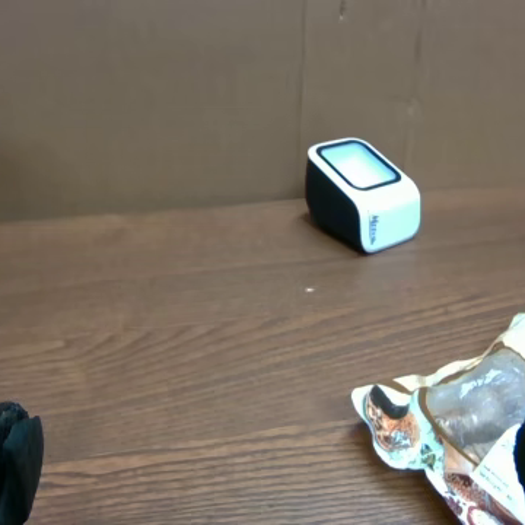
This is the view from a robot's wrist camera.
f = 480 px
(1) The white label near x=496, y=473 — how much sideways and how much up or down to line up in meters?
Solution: 0.12 m right / 0.13 m down.
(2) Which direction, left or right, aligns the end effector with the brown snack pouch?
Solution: Right.
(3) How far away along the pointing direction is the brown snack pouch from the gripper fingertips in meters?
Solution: Approximately 0.14 m.
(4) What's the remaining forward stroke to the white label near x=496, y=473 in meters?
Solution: Approximately 0.10 m.
